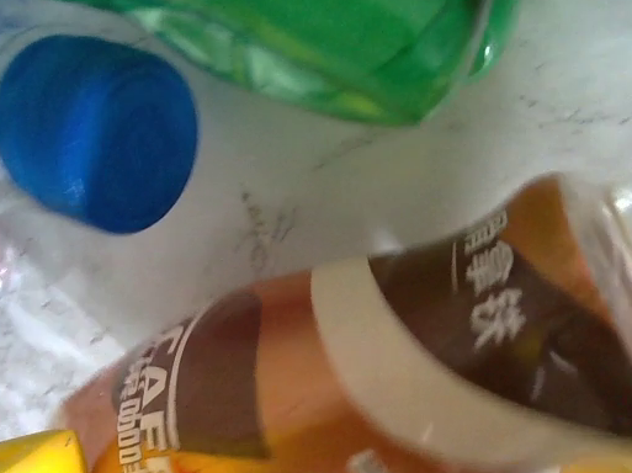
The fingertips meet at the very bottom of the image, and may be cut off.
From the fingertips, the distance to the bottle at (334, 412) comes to 0.03 metres.
